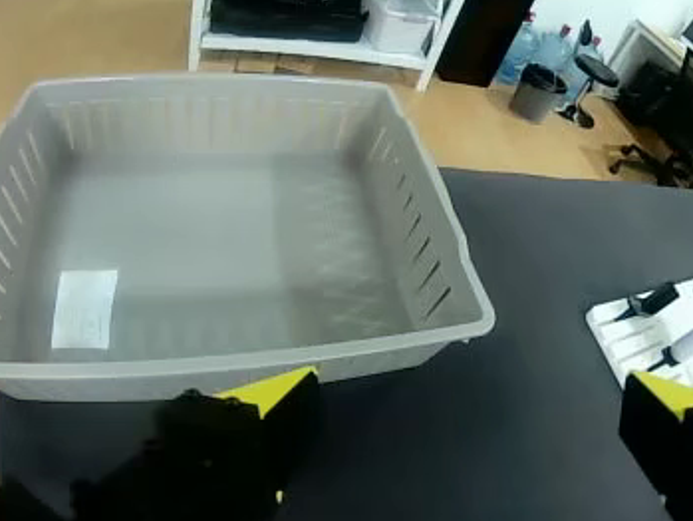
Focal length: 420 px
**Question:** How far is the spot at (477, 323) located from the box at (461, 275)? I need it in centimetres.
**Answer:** Straight line: 3.5 cm.

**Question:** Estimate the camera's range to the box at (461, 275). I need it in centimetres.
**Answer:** Roughly 24.6 cm.

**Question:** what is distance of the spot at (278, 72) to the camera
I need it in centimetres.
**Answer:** 177.0 cm.

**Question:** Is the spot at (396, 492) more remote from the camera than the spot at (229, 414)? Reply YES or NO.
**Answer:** YES

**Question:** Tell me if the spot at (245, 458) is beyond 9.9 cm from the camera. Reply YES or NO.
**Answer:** NO

